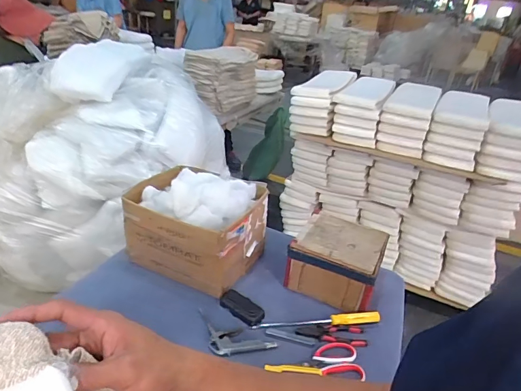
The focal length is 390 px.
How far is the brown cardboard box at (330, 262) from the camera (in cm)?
101.2
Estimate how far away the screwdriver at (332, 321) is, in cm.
87.5
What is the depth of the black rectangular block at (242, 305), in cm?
91.0
